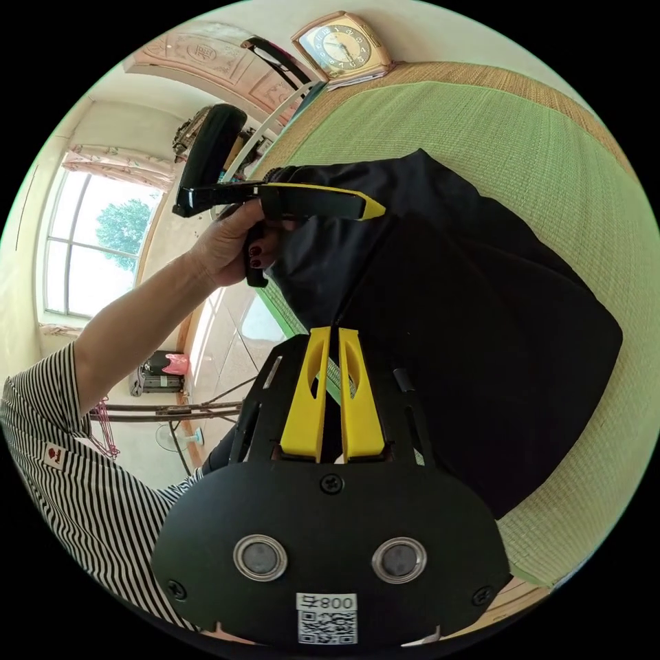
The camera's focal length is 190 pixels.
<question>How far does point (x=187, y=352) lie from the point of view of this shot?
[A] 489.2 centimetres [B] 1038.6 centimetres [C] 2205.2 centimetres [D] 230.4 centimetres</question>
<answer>[D]</answer>
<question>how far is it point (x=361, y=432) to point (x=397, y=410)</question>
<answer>1.8 centimetres</answer>
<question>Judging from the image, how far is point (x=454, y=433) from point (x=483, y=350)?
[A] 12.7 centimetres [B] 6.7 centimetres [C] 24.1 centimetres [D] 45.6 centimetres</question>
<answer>[B]</answer>
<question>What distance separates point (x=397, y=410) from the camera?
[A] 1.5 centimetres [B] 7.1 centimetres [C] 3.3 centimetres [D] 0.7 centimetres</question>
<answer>[B]</answer>
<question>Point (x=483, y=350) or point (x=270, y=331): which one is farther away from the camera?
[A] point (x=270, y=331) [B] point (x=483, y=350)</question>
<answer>[A]</answer>
